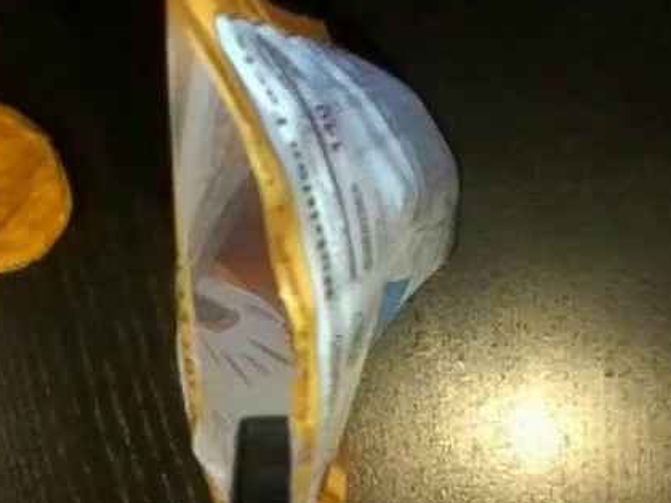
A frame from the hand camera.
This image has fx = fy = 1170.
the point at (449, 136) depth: 15.1 inches
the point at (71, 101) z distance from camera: 14.8 inches
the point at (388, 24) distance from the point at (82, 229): 4.6 inches
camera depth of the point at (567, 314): 15.6 inches
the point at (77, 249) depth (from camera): 15.1 inches
